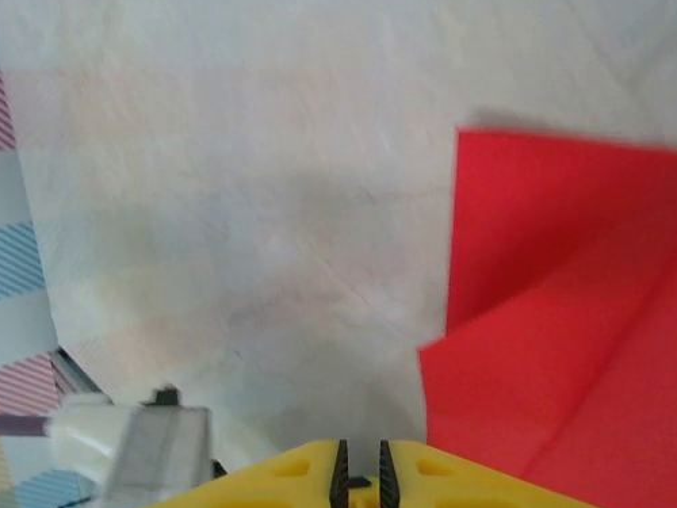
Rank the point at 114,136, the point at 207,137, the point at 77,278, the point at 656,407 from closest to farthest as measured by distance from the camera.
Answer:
the point at 656,407
the point at 207,137
the point at 114,136
the point at 77,278

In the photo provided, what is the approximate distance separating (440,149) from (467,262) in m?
0.037

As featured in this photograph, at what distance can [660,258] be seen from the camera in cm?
12.2

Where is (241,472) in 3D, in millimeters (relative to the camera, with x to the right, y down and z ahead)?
(-14, 31, 76)

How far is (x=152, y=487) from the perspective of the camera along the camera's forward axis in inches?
5.58

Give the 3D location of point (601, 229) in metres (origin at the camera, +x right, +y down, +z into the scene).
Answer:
(0.067, -0.006, 0.133)

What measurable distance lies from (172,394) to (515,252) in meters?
0.120

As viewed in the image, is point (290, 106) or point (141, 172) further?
point (141, 172)

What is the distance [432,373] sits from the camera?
0.610 ft

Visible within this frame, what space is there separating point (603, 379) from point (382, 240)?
88mm

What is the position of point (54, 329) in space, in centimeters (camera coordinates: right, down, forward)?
(-36.9, 9.9, 69.8)

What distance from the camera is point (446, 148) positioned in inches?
6.53

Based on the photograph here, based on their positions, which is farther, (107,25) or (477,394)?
(107,25)

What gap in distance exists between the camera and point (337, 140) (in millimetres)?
202

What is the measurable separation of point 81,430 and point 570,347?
0.496 feet

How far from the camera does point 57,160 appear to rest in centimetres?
48.1

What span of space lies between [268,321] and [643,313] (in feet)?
0.595

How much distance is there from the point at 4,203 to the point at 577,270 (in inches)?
26.46

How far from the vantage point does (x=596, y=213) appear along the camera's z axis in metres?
0.133

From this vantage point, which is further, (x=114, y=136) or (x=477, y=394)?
(x=114, y=136)

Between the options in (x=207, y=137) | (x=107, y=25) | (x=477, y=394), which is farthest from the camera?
(x=107, y=25)

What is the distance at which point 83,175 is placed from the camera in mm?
435

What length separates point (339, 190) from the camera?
20.8cm
